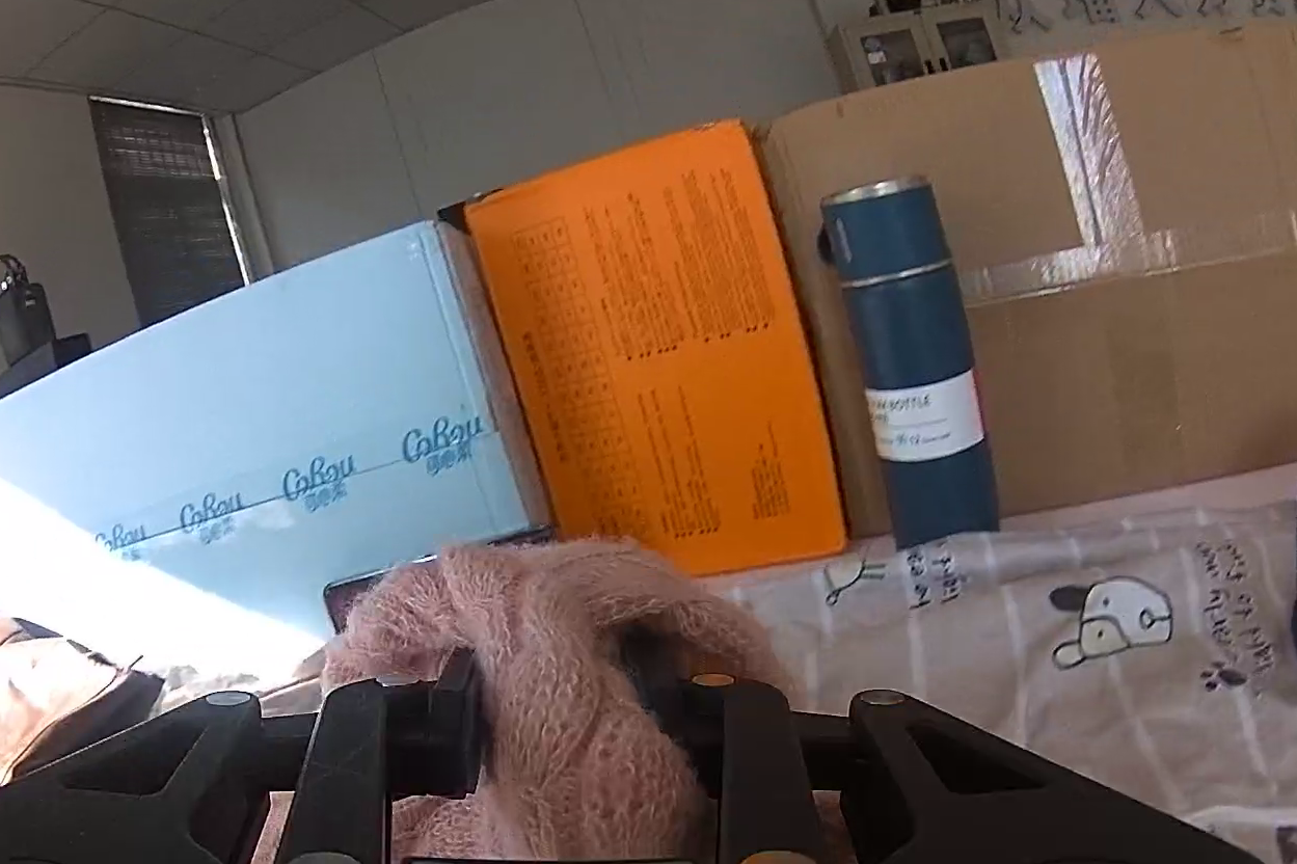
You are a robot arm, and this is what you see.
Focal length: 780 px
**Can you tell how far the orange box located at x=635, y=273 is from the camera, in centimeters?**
47.1 cm.

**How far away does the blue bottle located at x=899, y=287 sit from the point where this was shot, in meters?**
The camera is 0.349 m from the blue bottle located at x=899, y=287.

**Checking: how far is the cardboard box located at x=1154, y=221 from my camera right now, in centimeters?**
The cardboard box located at x=1154, y=221 sits about 33.4 cm away.

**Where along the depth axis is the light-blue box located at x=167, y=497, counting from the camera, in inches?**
It's 19.4 in away.

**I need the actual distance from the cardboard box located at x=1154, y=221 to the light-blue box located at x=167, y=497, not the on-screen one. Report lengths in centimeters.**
About 65.9 cm.

